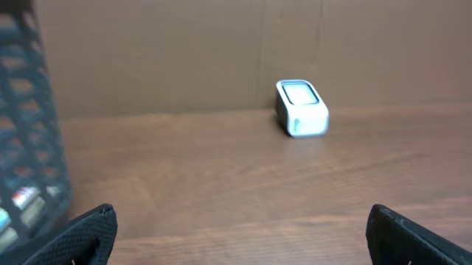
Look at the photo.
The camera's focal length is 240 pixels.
required lateral move for the grey plastic basket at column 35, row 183: left
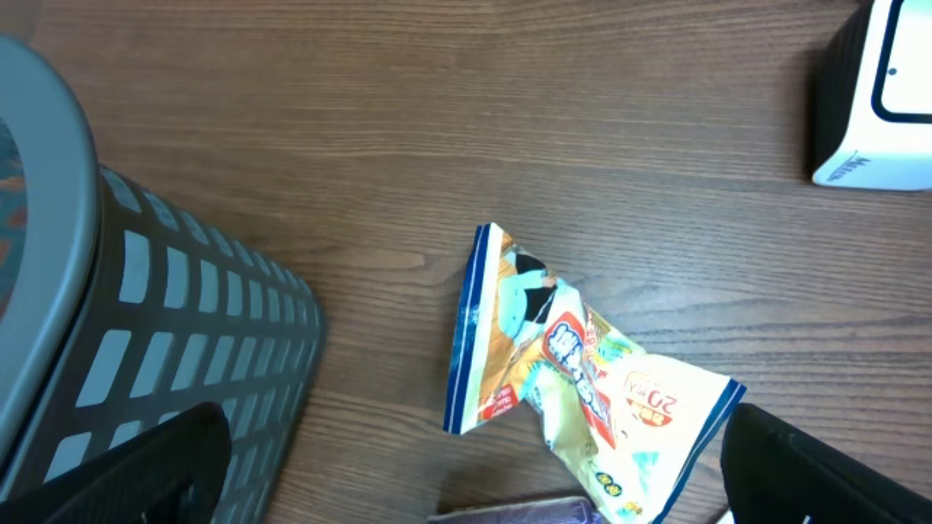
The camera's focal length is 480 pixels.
required lateral move for the snack bag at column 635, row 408: right
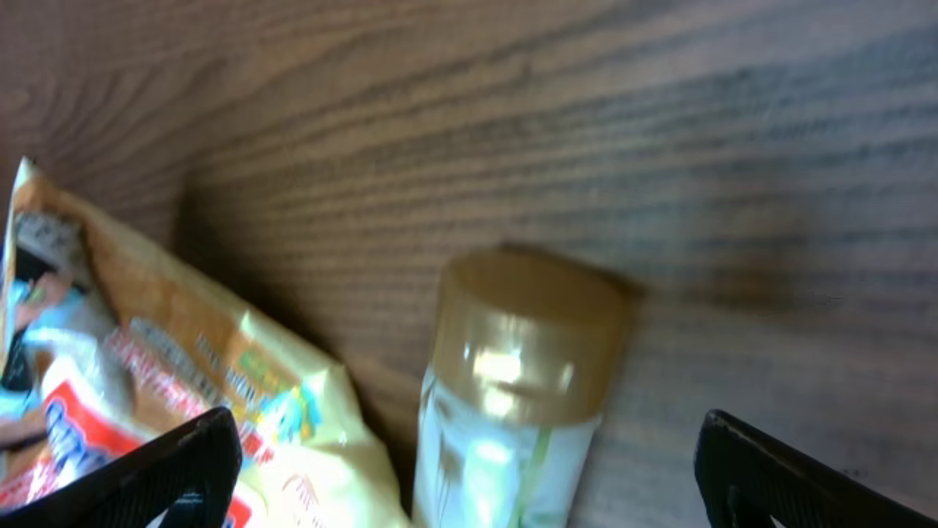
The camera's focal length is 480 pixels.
required lateral move for the snack bag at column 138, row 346: left
